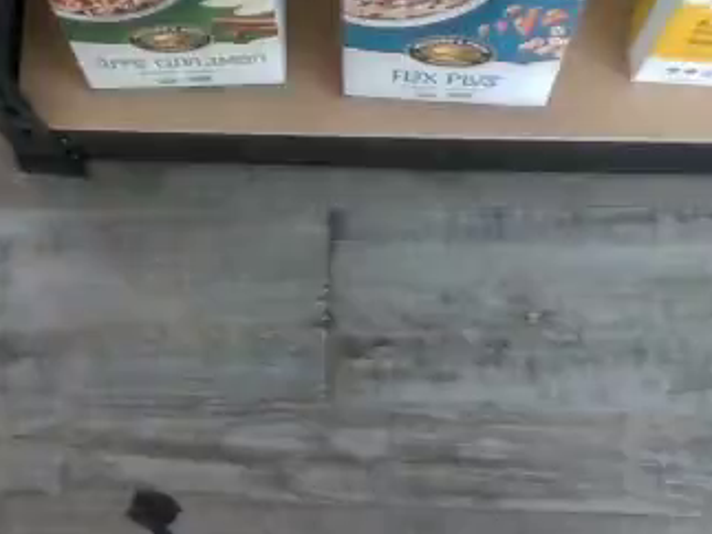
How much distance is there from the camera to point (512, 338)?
0.892 m

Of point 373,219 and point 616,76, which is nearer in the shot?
point 616,76

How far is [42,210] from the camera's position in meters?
0.917

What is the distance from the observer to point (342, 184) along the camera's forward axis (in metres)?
0.917

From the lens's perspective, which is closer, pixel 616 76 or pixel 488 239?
pixel 616 76

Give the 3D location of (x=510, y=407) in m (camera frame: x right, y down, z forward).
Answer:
(0.101, 0.092, 0.881)

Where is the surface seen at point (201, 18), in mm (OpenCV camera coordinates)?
(-86, -137, 747)

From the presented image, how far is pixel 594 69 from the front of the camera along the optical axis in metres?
0.852

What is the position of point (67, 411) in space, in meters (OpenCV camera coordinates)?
(-0.196, 0.098, 0.887)

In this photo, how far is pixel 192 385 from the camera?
889 mm

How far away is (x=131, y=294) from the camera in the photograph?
2.964 ft

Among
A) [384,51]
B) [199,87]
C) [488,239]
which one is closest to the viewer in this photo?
[384,51]

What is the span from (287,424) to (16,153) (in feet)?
0.843

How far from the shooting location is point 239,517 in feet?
2.856

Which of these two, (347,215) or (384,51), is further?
(347,215)

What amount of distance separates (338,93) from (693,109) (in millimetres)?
217

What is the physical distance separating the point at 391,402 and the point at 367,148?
167mm

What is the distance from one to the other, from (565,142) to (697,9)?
13.7 centimetres

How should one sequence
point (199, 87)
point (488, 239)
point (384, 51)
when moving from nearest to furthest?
1. point (384, 51)
2. point (199, 87)
3. point (488, 239)

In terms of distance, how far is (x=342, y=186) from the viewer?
0.916 meters

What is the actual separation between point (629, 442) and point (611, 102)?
8.54 inches

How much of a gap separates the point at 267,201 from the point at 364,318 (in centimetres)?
10.5

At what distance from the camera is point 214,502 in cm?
87.3
